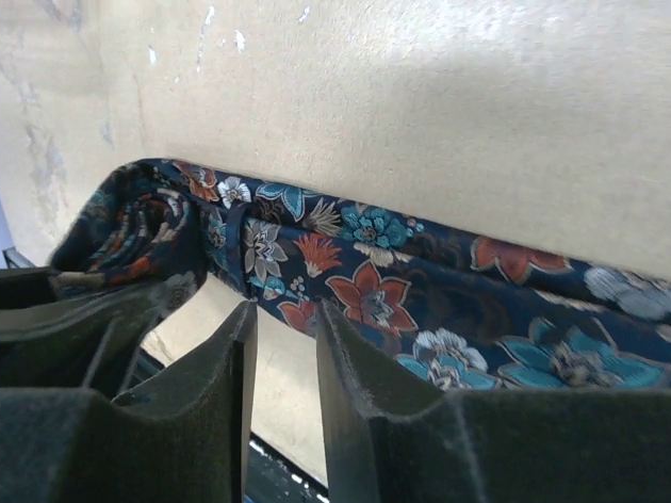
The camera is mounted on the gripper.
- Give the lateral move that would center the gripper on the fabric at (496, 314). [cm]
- Right by 6.4 cm
